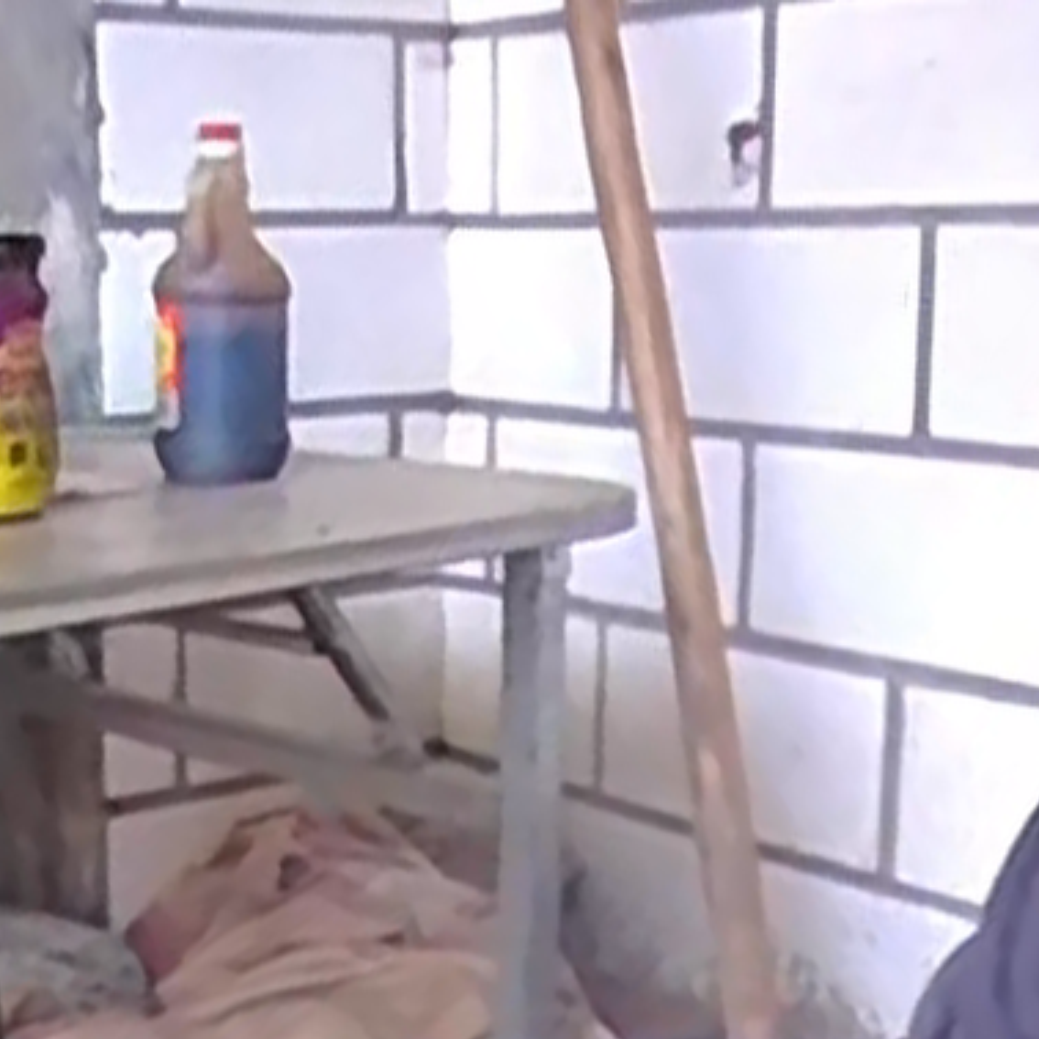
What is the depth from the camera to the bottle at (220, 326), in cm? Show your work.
Opposite edges: (220, 120), (220, 484)
Actual size across the view ≈ 22.4 cm
Size in the image = 484 − 120 = 364 px
Focal length ≈ 2130 px
Distance = focal length × actual size ÷ size in the image = 2130 × 22.4 ÷ 364 = 131.1 cm
